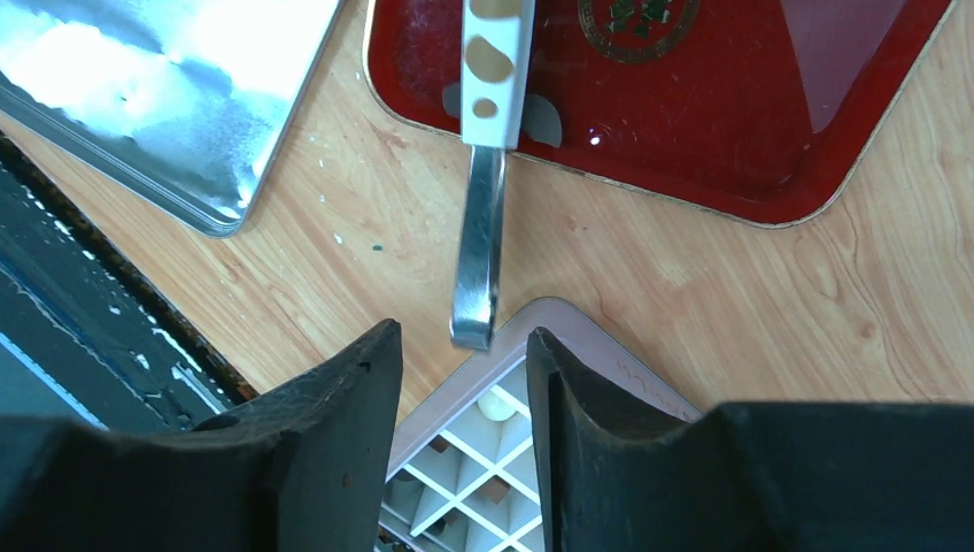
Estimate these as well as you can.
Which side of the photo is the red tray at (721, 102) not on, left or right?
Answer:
left
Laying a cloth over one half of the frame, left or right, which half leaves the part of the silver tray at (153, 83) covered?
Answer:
left
